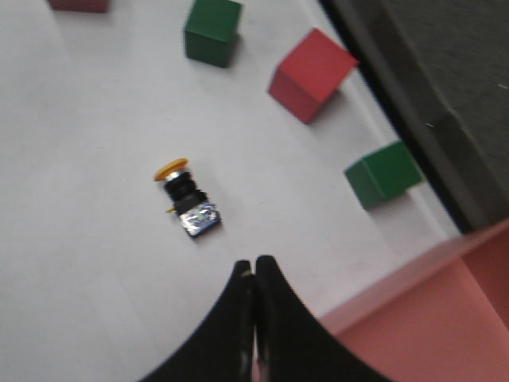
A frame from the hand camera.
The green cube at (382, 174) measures 64 millimeters across.
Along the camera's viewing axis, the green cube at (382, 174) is 379 millimeters out.
